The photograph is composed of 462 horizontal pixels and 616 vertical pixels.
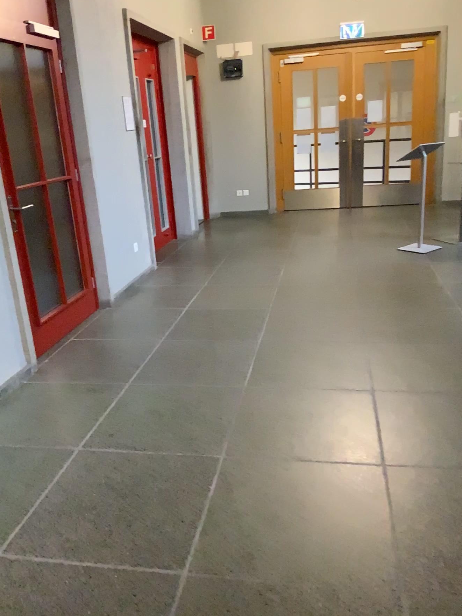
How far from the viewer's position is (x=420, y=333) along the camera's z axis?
370cm

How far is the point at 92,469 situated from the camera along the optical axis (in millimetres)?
2449

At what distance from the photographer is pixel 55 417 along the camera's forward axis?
291 centimetres

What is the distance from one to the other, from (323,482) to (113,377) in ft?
5.06

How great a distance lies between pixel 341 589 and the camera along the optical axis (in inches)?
68.9

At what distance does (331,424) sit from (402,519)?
690 mm

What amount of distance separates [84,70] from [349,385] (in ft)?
10.3

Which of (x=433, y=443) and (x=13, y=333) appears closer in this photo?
(x=433, y=443)

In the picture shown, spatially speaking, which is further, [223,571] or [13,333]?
[13,333]

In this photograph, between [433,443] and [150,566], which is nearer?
[150,566]

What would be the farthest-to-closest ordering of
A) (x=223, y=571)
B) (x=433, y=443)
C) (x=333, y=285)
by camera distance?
(x=333, y=285) > (x=433, y=443) > (x=223, y=571)

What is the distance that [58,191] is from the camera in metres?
3.97

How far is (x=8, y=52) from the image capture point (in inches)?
126

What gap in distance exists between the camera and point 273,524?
6.74 feet

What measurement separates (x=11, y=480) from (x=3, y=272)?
126cm

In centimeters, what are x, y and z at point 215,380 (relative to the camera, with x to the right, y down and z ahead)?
(-9, 42, 322)

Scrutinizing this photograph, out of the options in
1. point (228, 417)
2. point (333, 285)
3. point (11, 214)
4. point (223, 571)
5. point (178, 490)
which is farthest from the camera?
point (333, 285)

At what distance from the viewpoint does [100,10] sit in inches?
177

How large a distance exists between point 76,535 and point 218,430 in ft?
2.79

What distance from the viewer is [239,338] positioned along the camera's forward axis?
3814 mm

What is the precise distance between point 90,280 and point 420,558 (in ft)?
10.8

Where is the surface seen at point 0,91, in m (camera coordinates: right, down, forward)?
(-1.32, -1.24, 3.13)

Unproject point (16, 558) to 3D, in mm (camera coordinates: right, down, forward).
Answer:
(-749, 875, 1960)
